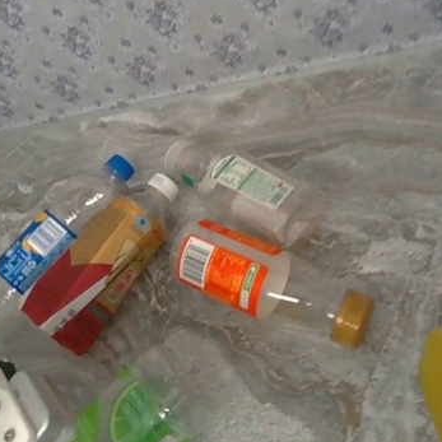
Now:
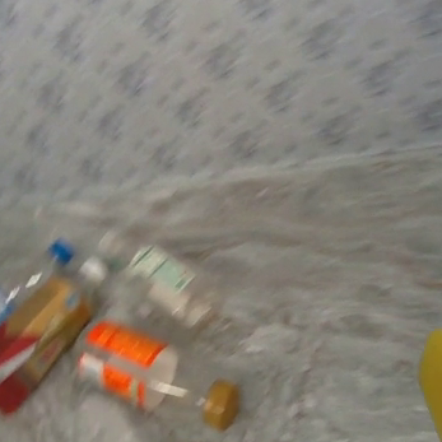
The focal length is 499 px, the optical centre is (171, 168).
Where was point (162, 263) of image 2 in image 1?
[249, 174]
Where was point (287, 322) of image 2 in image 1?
[410, 236]
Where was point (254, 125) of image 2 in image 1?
[344, 1]
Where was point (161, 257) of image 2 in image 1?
[246, 168]
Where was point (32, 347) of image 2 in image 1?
[104, 277]
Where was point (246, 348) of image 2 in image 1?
[361, 268]
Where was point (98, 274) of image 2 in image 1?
[168, 190]
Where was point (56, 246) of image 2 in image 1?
[113, 161]
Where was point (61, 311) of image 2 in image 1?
[133, 235]
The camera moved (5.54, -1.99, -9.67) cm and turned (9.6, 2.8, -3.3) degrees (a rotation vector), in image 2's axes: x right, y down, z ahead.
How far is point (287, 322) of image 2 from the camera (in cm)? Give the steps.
Same point in image 1: (410, 236)
Lens distortion: small
Without the rotation = (410, 236) rotated by (-9.6, -2.8, 3.3) degrees = (383, 335)
Parallax in x = 383 - 287 = 96 px
Pixels from centre = 383 - 171 = 212 px
Depth = (focal length × move right - pixels from centre × move ahead) / parallax = (499 × 5.54 - 212 × (-9.67)) / 96 = (2764.46 - (-2050.04)) / 96 = 4814.5 / 96 = 50.2 cm
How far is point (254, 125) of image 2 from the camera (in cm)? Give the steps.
Same point in image 1: (344, 1)
Lens distortion: small
Without the rotation = (344, 1) rotated by (-9.6, -2.8, 3.3) degrees = (318, 100)
Parallax in x = 318 - 254 = 64 px
Pixels from centre = 318 - 171 = 147 px
Depth = (focal length × move right - pixels from centre × move ahead) / parallax = (499 × 5.54 - 147 × (-9.67)) / 64 = (2764.46 - (-1421.49)) / 64 = 4185.95 / 64 = 65.4 cm
